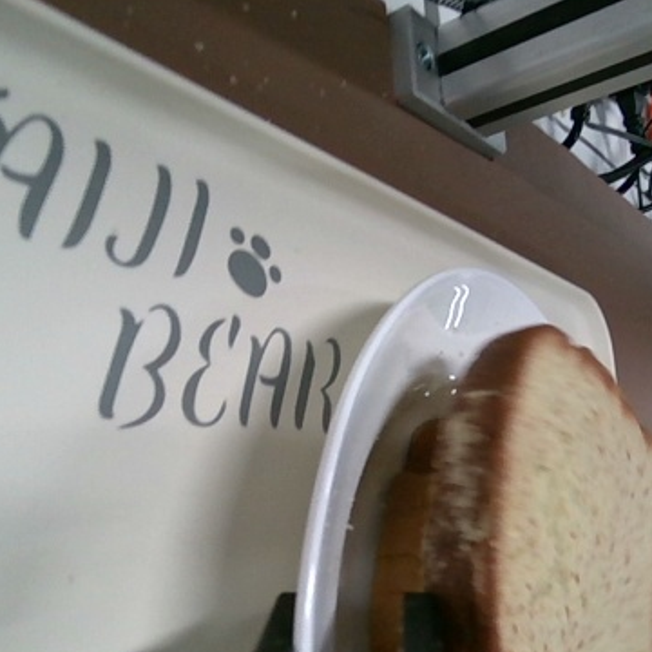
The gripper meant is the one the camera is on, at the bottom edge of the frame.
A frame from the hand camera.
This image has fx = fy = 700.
> Current distance from fingertips to the white plate at <437, 328>? (in metres) A rough figure will do.
0.09
> What is the lateral distance, with direction, from the gripper tips to the bread at <542, 540>? (in metres) A rough figure will do. Positive means right.
0.04
> In the gripper's frame of reference, is the bread at <542, 540> up or down from the jaws' axis, and how much? (in metres) A rough figure will do. Use signs: + is down.
-0.02
> What's the depth to the bread at <542, 540>? (in metres) A rough figure will do.
0.17
